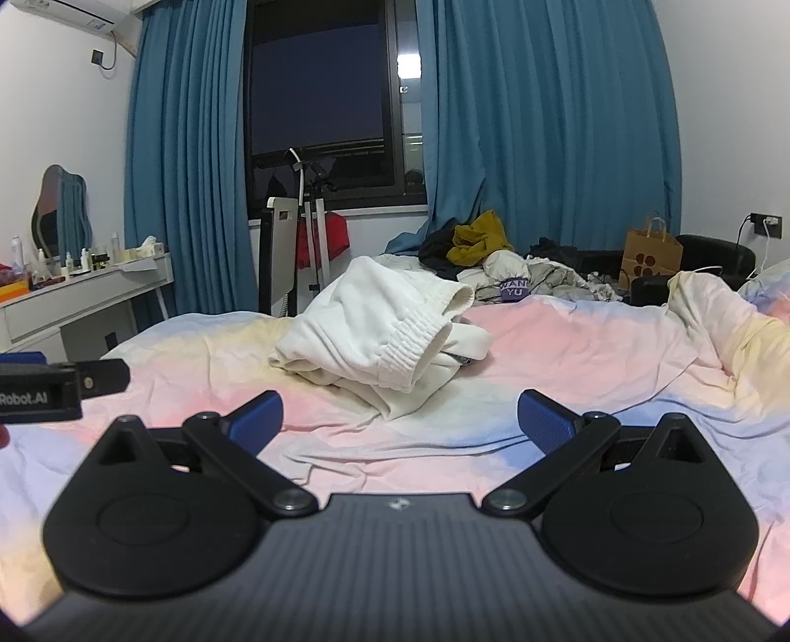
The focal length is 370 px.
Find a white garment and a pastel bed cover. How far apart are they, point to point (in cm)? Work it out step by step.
White garment: pixel (379, 335), depth ≈ 43.8 cm
Pastel bed cover: pixel (711, 357), depth ≈ 47.5 cm
Gap in the image plane ≈ 57.6 cm
Depth gap = 47.5 - 43.8 = 3.7 cm
Total distance = √(gap in the image plane² + depth gap²) = √(57.6² + 3.7²) = 57.7 cm
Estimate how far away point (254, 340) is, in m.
0.671
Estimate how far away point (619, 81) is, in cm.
141.7
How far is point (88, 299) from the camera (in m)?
1.115
